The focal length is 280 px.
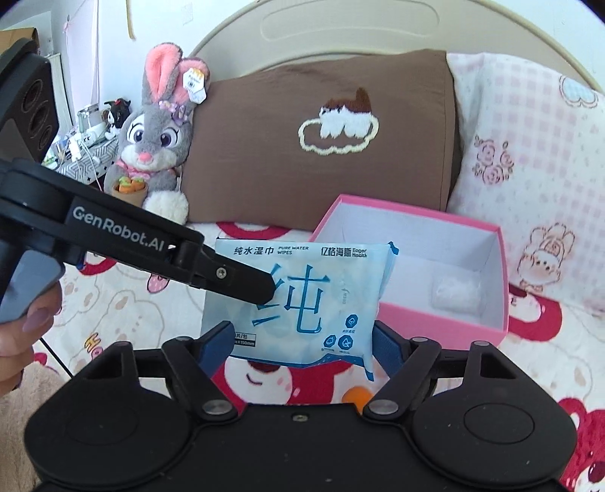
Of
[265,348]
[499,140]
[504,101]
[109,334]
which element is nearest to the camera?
[265,348]

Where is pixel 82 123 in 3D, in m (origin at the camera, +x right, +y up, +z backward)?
(-1.141, 0.730, -1.017)

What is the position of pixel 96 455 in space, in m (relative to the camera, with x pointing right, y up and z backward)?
(-0.039, -0.037, -0.034)

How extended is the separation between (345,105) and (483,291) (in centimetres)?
38.3

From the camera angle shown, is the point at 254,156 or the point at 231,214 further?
the point at 231,214

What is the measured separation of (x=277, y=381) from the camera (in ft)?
1.199

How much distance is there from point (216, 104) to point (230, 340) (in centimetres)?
64.6

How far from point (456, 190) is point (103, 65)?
1.896 meters

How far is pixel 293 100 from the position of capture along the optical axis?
0.482 m

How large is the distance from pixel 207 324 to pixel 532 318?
0.490 m

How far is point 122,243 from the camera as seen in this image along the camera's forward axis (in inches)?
3.09

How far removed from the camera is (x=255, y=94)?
0.531 metres

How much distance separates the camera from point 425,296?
1.392 feet

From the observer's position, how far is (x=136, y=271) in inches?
22.45

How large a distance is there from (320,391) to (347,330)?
260 millimetres

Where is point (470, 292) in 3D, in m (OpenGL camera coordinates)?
(0.272, -0.048, -0.385)

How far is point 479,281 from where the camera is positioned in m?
0.419

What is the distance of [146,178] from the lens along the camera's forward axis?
23.63 inches

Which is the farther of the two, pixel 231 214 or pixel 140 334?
pixel 231 214

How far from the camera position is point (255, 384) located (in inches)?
14.32

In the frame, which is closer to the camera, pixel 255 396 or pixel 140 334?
pixel 255 396

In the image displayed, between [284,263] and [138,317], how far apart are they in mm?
452

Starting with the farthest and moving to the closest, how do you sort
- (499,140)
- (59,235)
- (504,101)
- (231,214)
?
(231,214)
(499,140)
(504,101)
(59,235)
